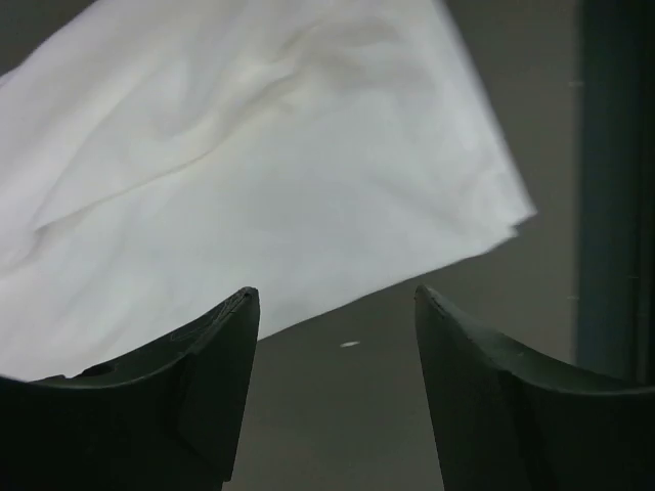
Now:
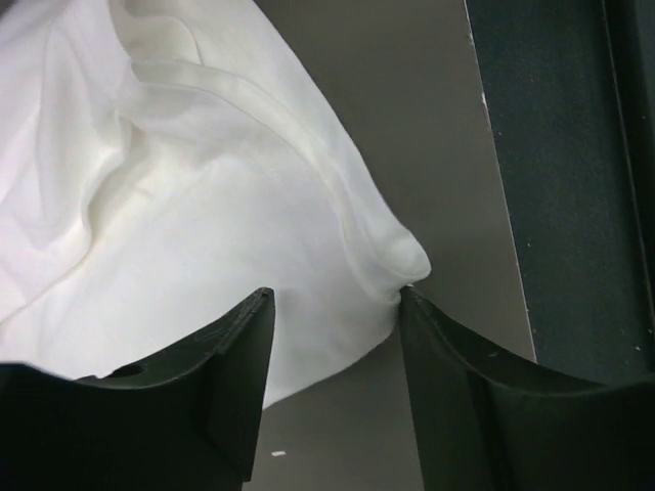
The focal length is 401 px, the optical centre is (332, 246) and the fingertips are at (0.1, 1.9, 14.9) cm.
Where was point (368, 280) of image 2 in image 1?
[481, 211]
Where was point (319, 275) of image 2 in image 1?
[436, 200]
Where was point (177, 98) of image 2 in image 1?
[370, 29]
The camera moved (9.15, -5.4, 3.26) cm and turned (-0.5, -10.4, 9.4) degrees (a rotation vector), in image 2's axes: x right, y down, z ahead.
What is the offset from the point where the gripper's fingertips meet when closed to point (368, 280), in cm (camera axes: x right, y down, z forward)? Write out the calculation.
Same point in image 1: (481, 211)
Lens distortion: small
Corrected for the turn = (481, 211) rotated by (0.5, 10.4, -9.4) degrees = (562, 172)
Disparity in x = 562 − 368 = 194 px
Pixels from centre = 562 − 332 = 230 px
Depth = (focal length × move right − pixels from centre × move ahead) ÷ disparity = (401 × 9.15 − 230 × 3.26) ÷ 194 = (3669.15 − 749.8) ÷ 194 = 2919.35 ÷ 194 = 15.0 cm
Right of the camera = (x − centre x) × depth ÷ focal length = (368 − 332) × 15.0 ÷ 401 = 1.3 cm
Down from the camera = (y − centre y) × depth ÷ focal length = (280 − 246) × 15.0 ÷ 401 = 1.3 cm
Offset = (right, down, depth) − fingertips = (1.3, 1.3, 15.0) − (0.1, 1.9, 14.9) = (1.2, -0.6, 0.1) cm
Would closing now pinch that exact spot? maybe
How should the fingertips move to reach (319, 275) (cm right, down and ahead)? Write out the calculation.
Same point in image 1: (436, 200)
Lens distortion: small
Corrected for the turn = (436, 200) rotated by (0.5, 10.4, -9.4) degrees = (508, 170)
Disparity in x = 508 − 319 = 189 px
Pixels from centre = 508 − 332 = 176 px
Depth = (focal length × move right − pixels from centre × move ahead) ÷ disparity = (401 × 9.15 − 176 × 3.26) ÷ 189 = (3669.15 − 573.76) ÷ 189 = 3095.39 ÷ 189 = 16.4 cm
Right of the camera = (x − centre x) × depth ÷ focal length = (319 − 332) × 16.4 ÷ 401 = -0.5 cm
Down from the camera = (y − centre y) × depth ÷ focal length = (275 − 246) × 16.4 ÷ 401 = 1.2 cm
Offset = (right, down, depth) − fingertips = (-0.5, 1.2, 16.4) − (0.1, 1.9, 14.9) = (-0.6, -0.7, 1.5) cm
Would closing now pinch that exact spot? maybe
